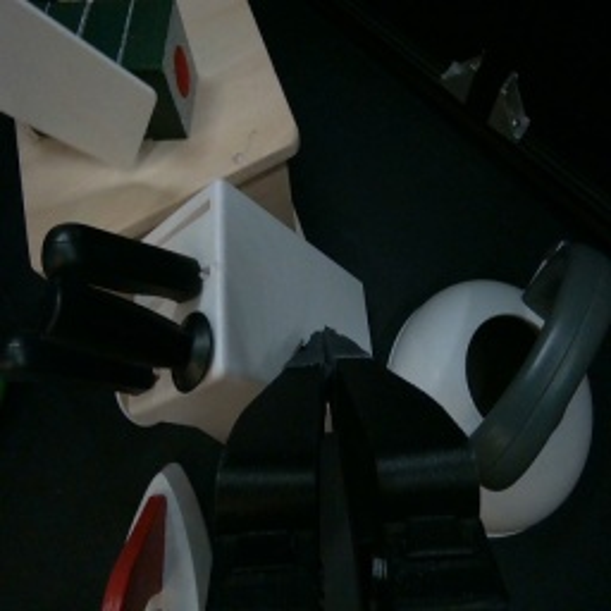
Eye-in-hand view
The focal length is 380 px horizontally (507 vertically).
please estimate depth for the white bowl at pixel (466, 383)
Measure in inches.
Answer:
The white bowl at pixel (466, 383) appears at a camera distance of 7.7 in.
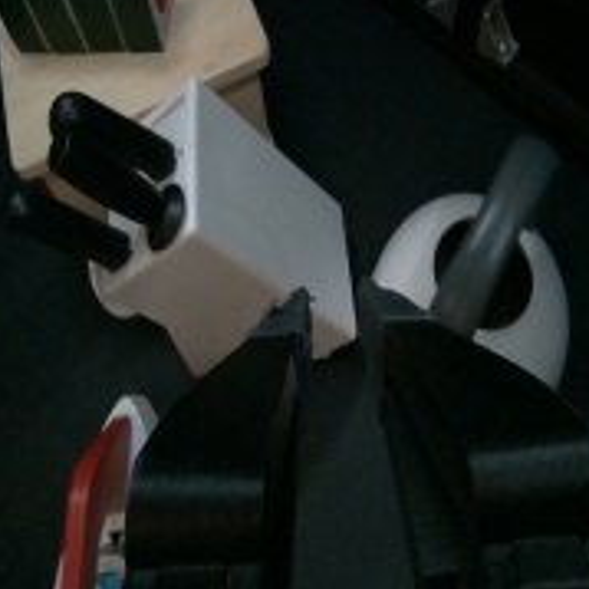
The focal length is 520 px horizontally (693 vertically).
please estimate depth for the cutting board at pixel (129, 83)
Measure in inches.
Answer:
The cutting board at pixel (129, 83) appears at a camera distance of 11.1 in.
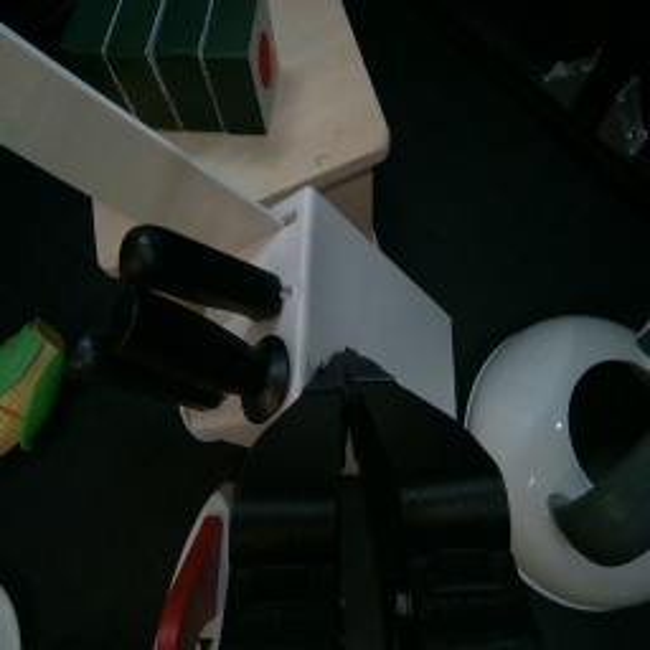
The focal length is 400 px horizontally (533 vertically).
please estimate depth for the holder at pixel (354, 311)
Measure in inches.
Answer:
The holder at pixel (354, 311) appears at a camera distance of 6.1 in.
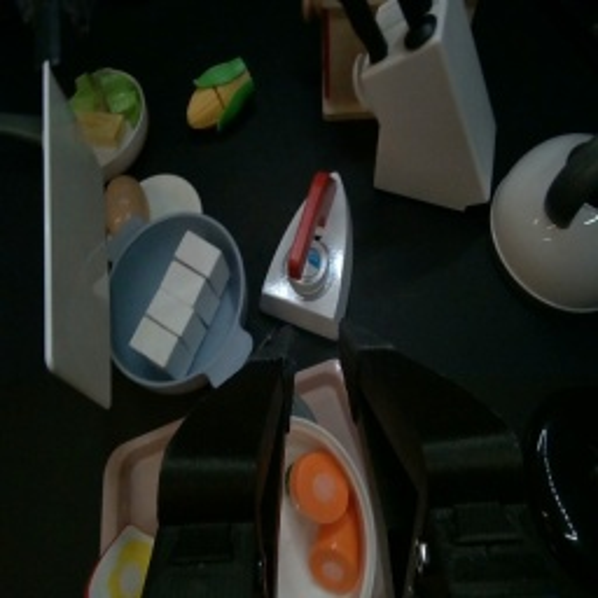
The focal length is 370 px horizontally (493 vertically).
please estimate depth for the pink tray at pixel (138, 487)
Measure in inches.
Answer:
The pink tray at pixel (138, 487) appears at a camera distance of 12.0 in.
